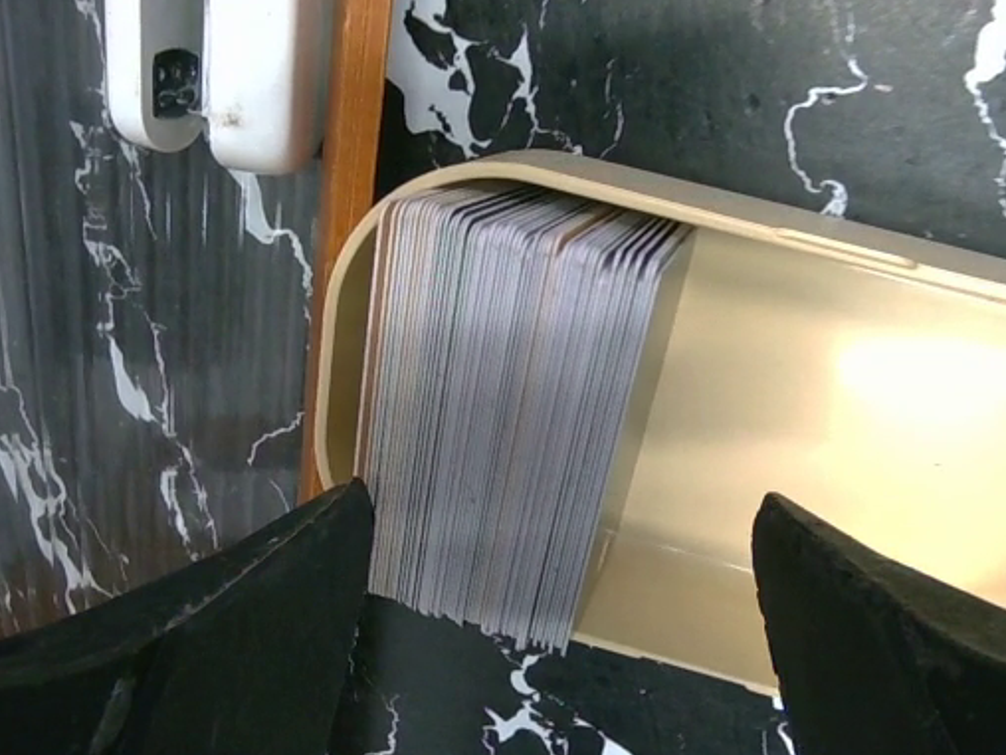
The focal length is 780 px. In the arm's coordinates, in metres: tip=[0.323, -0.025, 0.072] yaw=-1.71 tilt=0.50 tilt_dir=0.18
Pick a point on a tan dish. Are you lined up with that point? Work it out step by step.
Tan dish: pixel (1003, 421)
Going straight down, the gripper lands at: (558, 504)
Gap right in the picture ≈ 0.097 m
Gap up in the picture ≈ 0.001 m
Picture right, in the arm's axes = (cos(yaw), sin(yaw)) = (cos(-1.71), sin(-1.71)) = (-0.139, -0.990)
Picture up, in the arm's axes = (-sin(yaw), cos(yaw)) = (0.990, -0.139)
Move = gap right × picture right + gap up × picture up = 0.097 × (-0.139, -0.990) + 0.001 × (0.990, -0.139) = (-0.012, -0.096) m
Target = tip + move = (0.323, -0.025) + (-0.012, -0.096) = (0.311, -0.121) m
Length of the move = √((-0.012)² + (-0.096)²) = 0.097 m
Lined up (within 0.02 m)? 0.097 ≥ 0.02, so no
